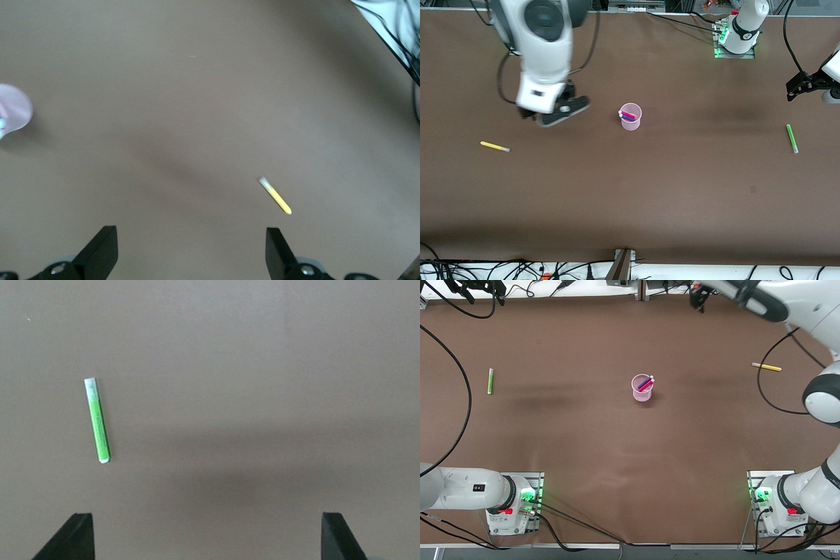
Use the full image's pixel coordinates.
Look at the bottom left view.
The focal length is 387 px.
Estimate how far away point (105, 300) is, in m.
0.580
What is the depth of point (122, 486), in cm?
60.4
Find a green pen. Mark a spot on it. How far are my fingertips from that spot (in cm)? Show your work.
Where the fingertips would meet: pixel (208, 521), depth ≈ 16.4 cm
Green pen: pixel (98, 420), depth ≈ 59.1 cm
Ahead = object depth - fingertip depth = 59.1 - 16.4 = 42.7 cm
Right of the fingertips ≈ -19.7 cm
Down from the fingertips ≈ 0.8 cm
Straight-line distance = √(ahead² + right² + down²) = √(42.7² + (-19.7)² + 0.8²) = 47.0 cm
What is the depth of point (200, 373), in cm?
58.2
